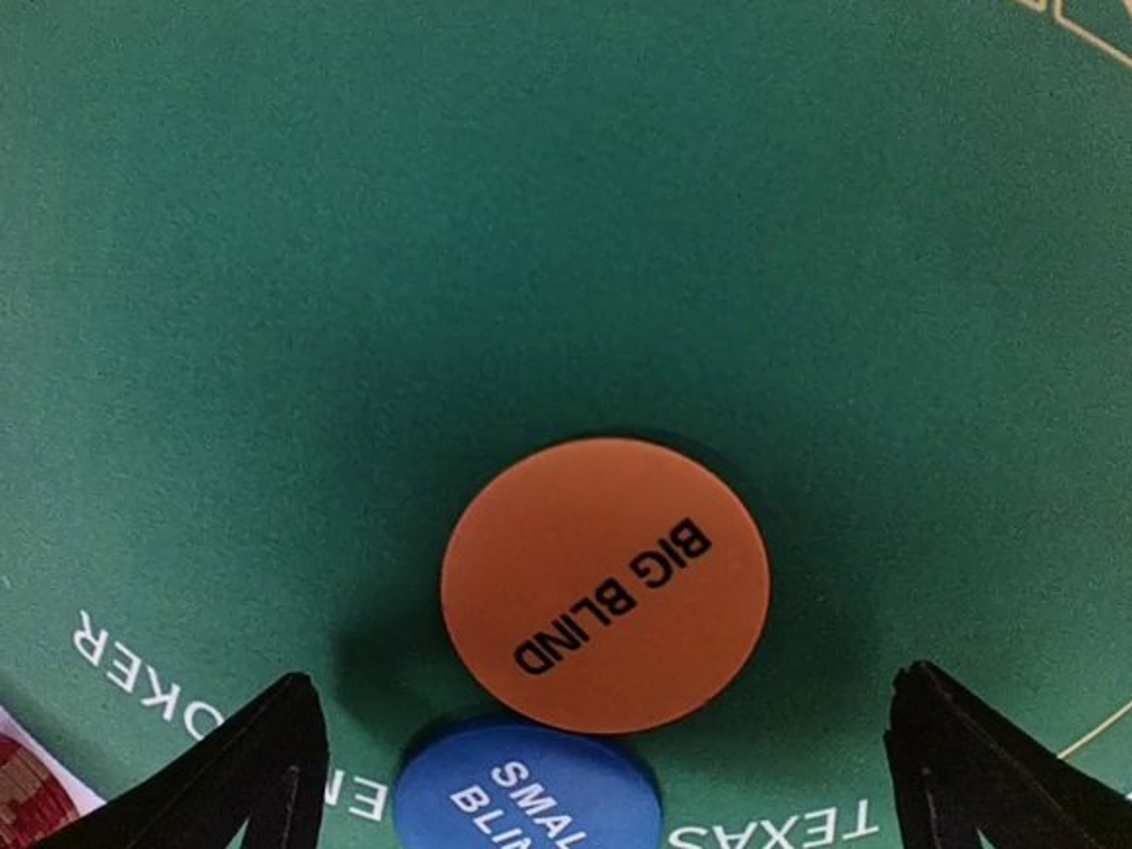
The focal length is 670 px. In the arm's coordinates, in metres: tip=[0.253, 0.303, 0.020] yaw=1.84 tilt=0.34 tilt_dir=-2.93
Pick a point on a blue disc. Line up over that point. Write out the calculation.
Blue disc: at (496, 784)
Where the gripper would land: (610, 708)
Gap right in the picture: about -0.019 m
Gap up in the picture: about -0.017 m
Picture right, in the arm's axes = (cos(yaw), sin(yaw)) = (cos(1.84), sin(1.84)) = (-0.266, 0.964)
Picture up, in the arm's axes = (-sin(yaw), cos(yaw)) = (-0.964, -0.266)
Move = gap right * picture right + gap up * picture up = -0.019 * (-0.266, 0.964) + (-0.017) * (-0.964, -0.266) = (0.021, -0.014) m
New position = tip + move = (0.253, 0.303) + (0.021, -0.014) = (0.274, 0.289) m
Distance to move = sqrt(0.021^2 + (-0.014)^2) = 0.025 m
Lined up before the move (within 0.02 m)? 0.025 >= 0.02, so no
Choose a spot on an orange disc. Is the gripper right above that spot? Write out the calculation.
Orange disc: at (608, 571)
Where the gripper would land: (610, 708)
Gap right in the picture: about 0.000 m
Gap up in the picture: about 0.025 m
Picture right, in the arm's axes = (cos(yaw), sin(yaw)) = (cos(1.84), sin(1.84)) = (-0.266, 0.964)
Picture up, in the arm's axes = (-sin(yaw), cos(yaw)) = (-0.964, -0.266)
Move = gap right * picture right + gap up * picture up = 0.000 * (-0.266, 0.964) + 0.025 * (-0.964, -0.266) = (-0.024, -0.007) m
New position = tip + move = (0.253, 0.303) + (-0.024, -0.007) = (0.229, 0.296) m
Distance to move = sqrt((-0.024)^2 + (-0.007)^2) = 0.025 m
Lined up (within 0.02 m)? 0.025 >= 0.02, so no
